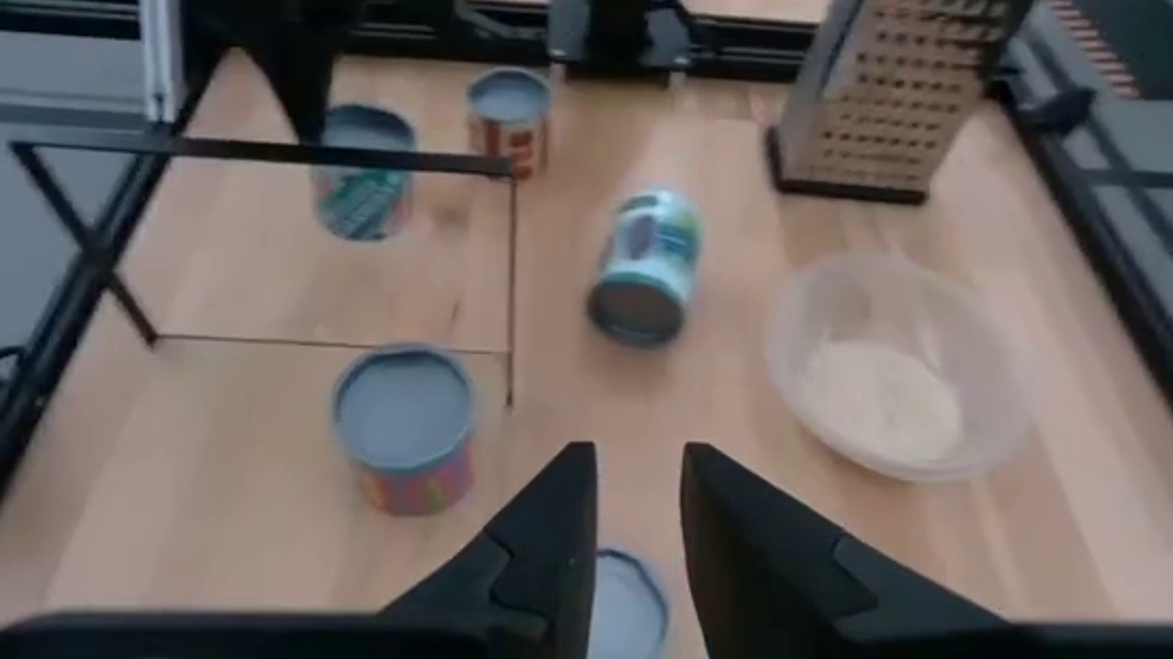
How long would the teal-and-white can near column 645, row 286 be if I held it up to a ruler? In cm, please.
10.2 cm
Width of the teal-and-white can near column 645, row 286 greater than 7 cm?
no
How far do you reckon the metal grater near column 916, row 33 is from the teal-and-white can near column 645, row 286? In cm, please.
25.5 cm
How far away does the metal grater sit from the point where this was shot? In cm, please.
45.2 cm
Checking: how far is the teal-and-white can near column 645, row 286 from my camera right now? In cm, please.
41.8 cm
